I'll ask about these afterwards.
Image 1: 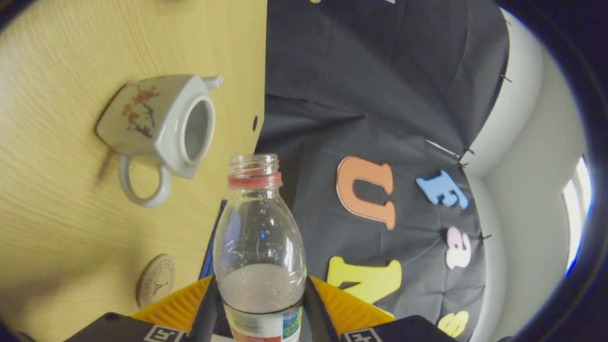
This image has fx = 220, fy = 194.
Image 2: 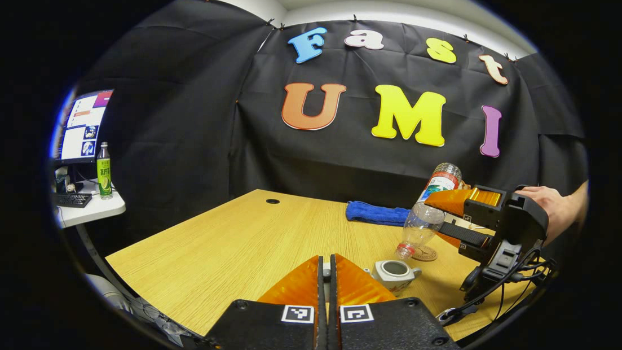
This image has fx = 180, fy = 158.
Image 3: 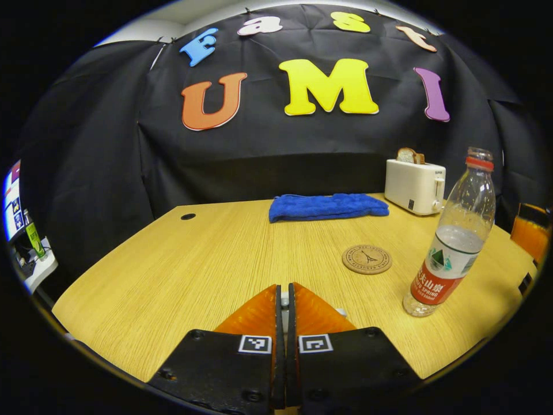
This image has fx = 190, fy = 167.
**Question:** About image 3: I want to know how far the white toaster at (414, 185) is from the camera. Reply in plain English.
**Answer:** Approximately 383 millimetres.

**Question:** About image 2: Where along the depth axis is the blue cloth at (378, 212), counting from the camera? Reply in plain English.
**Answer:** Looks like 591 millimetres.

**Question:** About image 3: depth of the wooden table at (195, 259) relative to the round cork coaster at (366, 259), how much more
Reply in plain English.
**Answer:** It's 50 millimetres deeper.

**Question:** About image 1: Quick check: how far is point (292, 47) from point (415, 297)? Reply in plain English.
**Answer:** Around 1284 millimetres, point to point.

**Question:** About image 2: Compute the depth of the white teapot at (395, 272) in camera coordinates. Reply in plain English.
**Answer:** Around 206 millimetres.

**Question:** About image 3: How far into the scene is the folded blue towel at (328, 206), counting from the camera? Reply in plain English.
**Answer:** 490 millimetres.

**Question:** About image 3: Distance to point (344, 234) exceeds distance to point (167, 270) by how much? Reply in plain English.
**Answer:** 91 millimetres, approximately.

